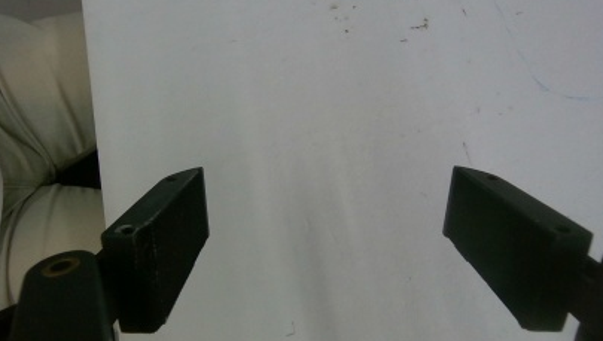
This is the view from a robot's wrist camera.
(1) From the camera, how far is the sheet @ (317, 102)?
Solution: 0.215 m.
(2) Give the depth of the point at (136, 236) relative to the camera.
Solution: 0.065 m.
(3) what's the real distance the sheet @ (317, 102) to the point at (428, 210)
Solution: 0.098 m.
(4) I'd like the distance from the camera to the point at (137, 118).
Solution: 0.213 m.
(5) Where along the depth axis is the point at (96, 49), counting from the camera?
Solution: 0.225 m.
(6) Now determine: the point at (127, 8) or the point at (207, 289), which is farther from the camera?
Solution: The point at (127, 8).
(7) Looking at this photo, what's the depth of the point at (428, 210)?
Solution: 0.200 m.
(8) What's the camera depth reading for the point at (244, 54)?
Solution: 0.223 m.
